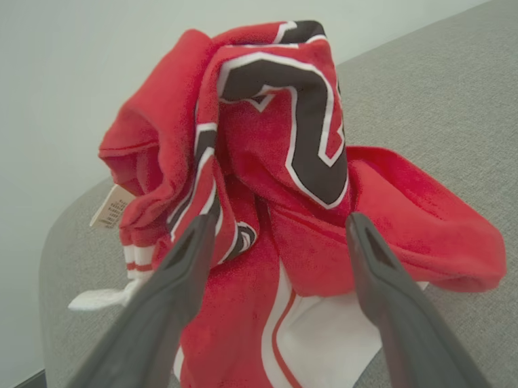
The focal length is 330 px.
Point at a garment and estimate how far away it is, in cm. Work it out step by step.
Location: (225, 146)
Opposite edges: (144, 84), (375, 352)
Span in pixels = sqrt((375 - 144)^2 + (352 - 84)^2) = 354 px
Actual span ≈ 14.4 cm
Depth = focal length * actual span / span in pixels = 330 * 14.4 / 354 = 13.4 cm
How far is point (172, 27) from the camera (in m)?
0.369
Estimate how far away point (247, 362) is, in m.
0.137
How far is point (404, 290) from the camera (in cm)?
7.4
